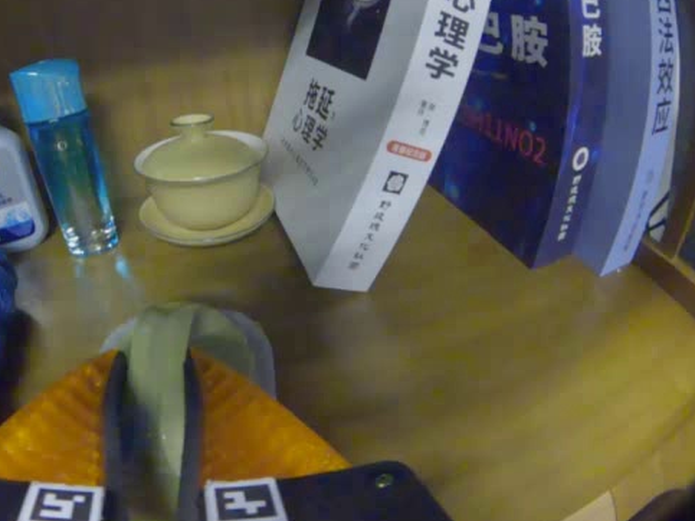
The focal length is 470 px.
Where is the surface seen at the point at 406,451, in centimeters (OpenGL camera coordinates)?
(3.1, -8.5, -17.4)

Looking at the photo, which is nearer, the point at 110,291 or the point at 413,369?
the point at 413,369

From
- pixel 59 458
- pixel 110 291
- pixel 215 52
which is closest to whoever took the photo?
pixel 59 458

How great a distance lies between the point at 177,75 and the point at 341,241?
20.4cm

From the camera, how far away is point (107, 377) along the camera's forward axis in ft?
0.389

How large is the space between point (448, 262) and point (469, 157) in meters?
0.081

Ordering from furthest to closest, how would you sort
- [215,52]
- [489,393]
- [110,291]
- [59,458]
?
1. [215,52]
2. [110,291]
3. [489,393]
4. [59,458]

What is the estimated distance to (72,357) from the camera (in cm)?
19.6

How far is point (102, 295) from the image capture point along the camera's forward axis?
0.239 m

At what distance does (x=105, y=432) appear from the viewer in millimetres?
91

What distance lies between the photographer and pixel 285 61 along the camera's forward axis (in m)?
0.336

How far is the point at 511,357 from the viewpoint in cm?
21.6

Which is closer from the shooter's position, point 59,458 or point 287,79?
point 59,458

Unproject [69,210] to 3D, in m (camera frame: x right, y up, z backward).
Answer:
(-0.167, 0.032, -0.248)

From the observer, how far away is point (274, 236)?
0.298 m

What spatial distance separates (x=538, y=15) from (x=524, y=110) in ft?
0.195

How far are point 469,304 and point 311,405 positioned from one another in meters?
0.104

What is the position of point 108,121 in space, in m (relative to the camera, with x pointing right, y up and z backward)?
(-0.176, 0.120, -0.306)

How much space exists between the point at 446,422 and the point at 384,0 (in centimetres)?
22.0

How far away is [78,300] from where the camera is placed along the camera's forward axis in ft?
0.764

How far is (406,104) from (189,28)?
0.203 metres

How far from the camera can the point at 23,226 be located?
257 millimetres

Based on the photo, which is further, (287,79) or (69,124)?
(287,79)
